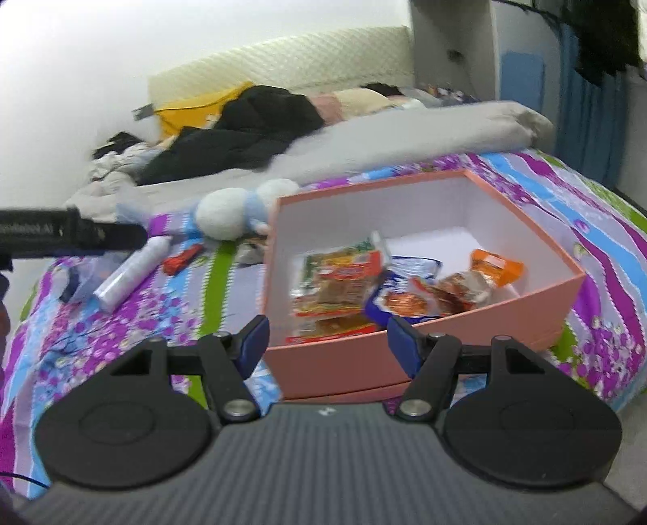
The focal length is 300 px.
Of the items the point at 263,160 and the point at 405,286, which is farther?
the point at 263,160

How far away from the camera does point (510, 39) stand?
1.305m

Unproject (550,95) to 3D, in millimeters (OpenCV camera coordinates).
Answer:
(1653, -1149, 1556)

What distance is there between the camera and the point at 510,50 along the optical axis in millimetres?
1350

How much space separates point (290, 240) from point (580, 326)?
0.479m

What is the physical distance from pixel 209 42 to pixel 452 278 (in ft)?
6.766

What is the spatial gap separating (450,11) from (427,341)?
2432mm

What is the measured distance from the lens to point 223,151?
0.830 meters

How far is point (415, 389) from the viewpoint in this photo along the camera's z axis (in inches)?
2.51

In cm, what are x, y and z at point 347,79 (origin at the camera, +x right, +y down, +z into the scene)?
(12.8, -112.1, 175.1)

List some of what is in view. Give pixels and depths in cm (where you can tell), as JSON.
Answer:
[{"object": "red snack bar", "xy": [182, 258], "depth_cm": 56.5}, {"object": "pink box", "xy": [472, 330], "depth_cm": 24.0}, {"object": "white bottle", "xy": [134, 270], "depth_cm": 51.8}, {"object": "clear bag", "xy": [77, 278]}]

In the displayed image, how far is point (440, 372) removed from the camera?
7.1cm

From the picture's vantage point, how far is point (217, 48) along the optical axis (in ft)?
5.148

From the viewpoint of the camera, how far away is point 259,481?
0.037 meters

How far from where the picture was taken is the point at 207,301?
18.60 inches

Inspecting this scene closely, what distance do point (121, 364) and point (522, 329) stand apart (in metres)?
0.322

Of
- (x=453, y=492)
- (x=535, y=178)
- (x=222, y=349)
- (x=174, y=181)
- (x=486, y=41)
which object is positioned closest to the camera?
(x=453, y=492)

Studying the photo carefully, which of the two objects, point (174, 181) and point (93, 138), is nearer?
point (174, 181)
